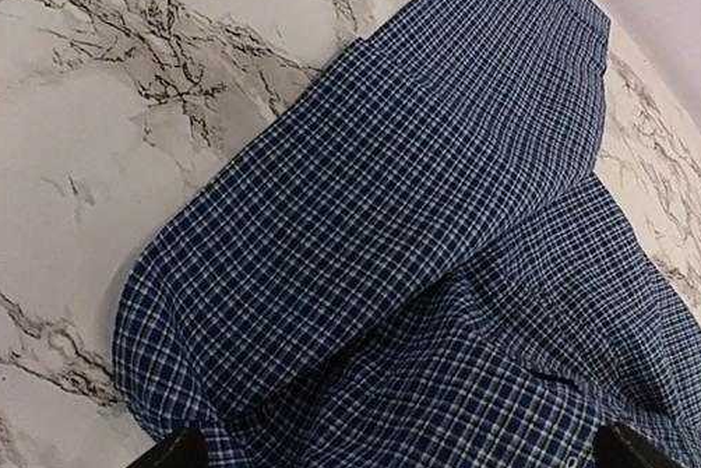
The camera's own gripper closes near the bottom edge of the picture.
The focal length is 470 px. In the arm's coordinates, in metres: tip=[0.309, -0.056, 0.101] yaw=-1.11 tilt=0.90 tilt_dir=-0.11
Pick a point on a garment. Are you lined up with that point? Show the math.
Garment: at (401, 315)
Going straight down, the gripper lands at: (278, 413)
Offset right in the image ≈ 0.048 m
Offset up in the image ≈ 0.039 m
Image right, in the arm's axes = (cos(yaw), sin(yaw)) = (cos(-1.11), sin(-1.11)) = (0.445, -0.896)
Image up, in the arm's axes = (-sin(yaw), cos(yaw)) = (0.896, 0.445)
Move = offset right · image right + offset up · image up = 0.048 · (0.445, -0.896) + 0.039 · (0.896, 0.445) = (0.056, -0.026) m
Target = tip + move = (0.309, -0.056) + (0.056, -0.026) = (0.365, -0.082) m
Length of the move = √(0.056² + (-0.026)²) = 0.062 m
Lined up (within 0.02 m)? 0.062 ≥ 0.02, so no
